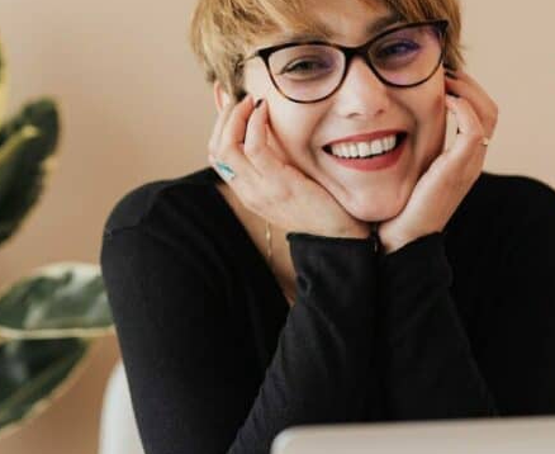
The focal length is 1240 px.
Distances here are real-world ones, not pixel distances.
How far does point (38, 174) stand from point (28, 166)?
22 millimetres

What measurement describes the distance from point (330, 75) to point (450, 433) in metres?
0.65

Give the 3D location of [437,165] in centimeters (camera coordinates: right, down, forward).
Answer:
(17, -6, 131)

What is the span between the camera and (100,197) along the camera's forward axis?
231 centimetres

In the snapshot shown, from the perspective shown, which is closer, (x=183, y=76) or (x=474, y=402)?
(x=474, y=402)

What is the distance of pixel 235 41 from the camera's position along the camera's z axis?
1.37 metres

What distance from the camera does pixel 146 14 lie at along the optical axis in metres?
2.29

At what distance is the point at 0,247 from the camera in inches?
85.6

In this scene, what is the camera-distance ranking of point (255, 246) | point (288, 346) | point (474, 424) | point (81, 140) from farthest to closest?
point (81, 140), point (255, 246), point (288, 346), point (474, 424)

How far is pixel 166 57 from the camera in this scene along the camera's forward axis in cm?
230

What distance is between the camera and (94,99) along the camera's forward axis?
229 cm

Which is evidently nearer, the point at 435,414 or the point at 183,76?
the point at 435,414

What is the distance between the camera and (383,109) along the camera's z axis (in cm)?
132

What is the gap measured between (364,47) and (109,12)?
1.07 m

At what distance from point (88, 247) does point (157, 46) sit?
0.40 metres

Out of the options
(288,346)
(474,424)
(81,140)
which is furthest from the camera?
(81,140)

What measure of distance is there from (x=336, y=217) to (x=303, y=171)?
104 mm

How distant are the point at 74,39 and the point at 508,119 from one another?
2.78 ft

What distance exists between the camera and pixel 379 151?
1.34 metres

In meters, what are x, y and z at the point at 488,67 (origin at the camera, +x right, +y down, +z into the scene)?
(0.41, -0.31, 2.41)

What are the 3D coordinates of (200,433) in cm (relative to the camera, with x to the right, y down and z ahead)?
(-8, 20, 122)

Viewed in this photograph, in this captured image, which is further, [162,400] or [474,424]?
[162,400]

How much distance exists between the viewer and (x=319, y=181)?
136cm
